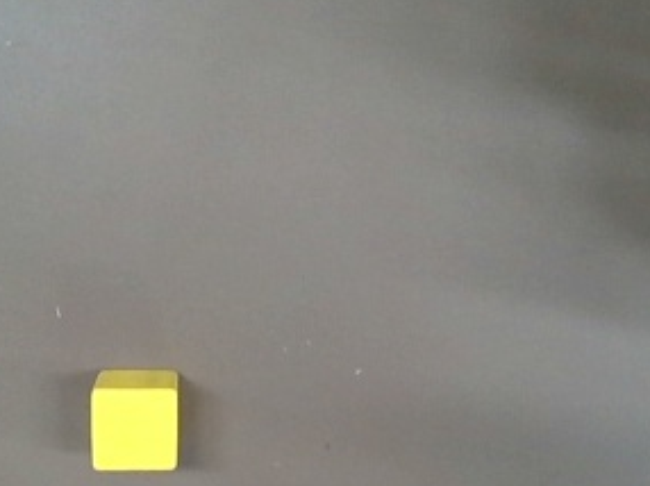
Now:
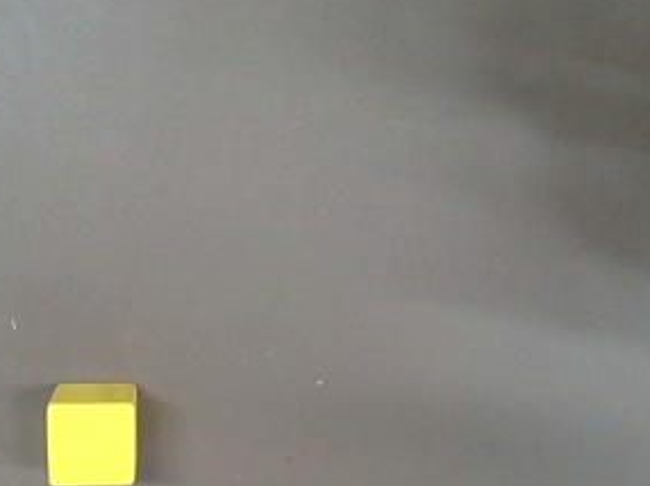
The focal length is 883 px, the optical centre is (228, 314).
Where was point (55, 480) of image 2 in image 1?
[99, 464]
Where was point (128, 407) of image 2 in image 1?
[171, 393]
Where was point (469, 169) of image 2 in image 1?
[509, 159]
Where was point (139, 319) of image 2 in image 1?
[181, 307]
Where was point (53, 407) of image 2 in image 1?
[97, 393]
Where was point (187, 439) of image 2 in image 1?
[227, 426]
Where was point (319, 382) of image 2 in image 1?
[358, 371]
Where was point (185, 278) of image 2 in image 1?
[226, 267]
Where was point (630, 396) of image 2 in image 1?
out of view
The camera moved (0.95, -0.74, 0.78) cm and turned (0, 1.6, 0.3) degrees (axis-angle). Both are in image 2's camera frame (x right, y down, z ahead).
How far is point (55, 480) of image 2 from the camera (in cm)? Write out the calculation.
Same point in image 1: (99, 464)
Lens distortion: small
Corrected for the turn = (99, 464) rotated by (0, -1.6, -0.3) degrees = (74, 465)
Parallax in x = 74 - 55 = 19 px
Pixels from centre = 74 - 228 = -154 px
Depth = (focal length * move right - pixels from centre * move ahead) / parallax = (883 * 0.95 - (-154) * 0.78) / 19 = (838.85 - (-120.12)) / 19 = 958.97 / 19 = 50.5 cm
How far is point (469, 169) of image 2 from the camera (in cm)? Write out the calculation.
Same point in image 1: (509, 159)
Lens distortion: small
Corrected for the turn = (509, 159) rotated by (0, -1.6, -0.3) degrees = (481, 159)
Parallax in x = 481 - 469 = 12 px
Pixels from centre = 481 - 228 = 253 px
Depth = (focal length * move right - pixels from centre * move ahead) / parallax = (883 * 0.95 - 253 * 0.78) / 12 = (838.85 - 197.34) / 12 = 641.51 / 12 = 53.5 cm
